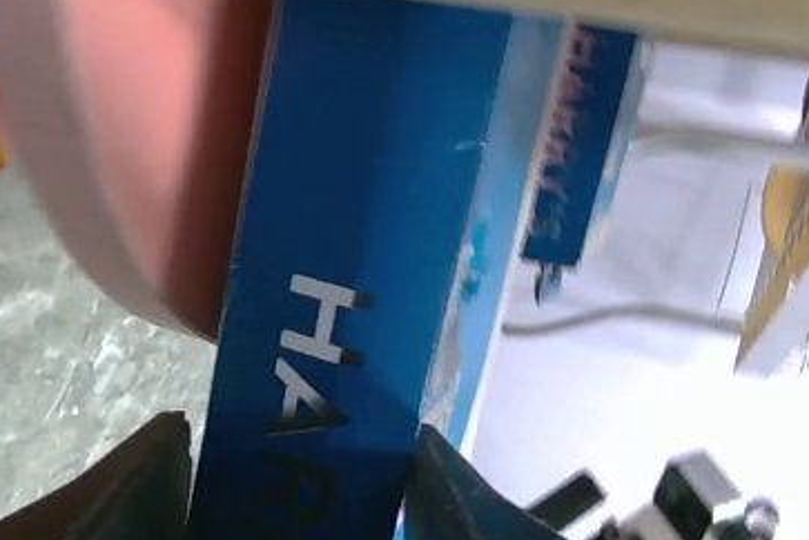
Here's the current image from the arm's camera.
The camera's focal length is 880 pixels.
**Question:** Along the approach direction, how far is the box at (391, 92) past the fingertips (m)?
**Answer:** 0.022

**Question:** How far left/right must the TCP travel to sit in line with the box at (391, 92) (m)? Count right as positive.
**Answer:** 0.014

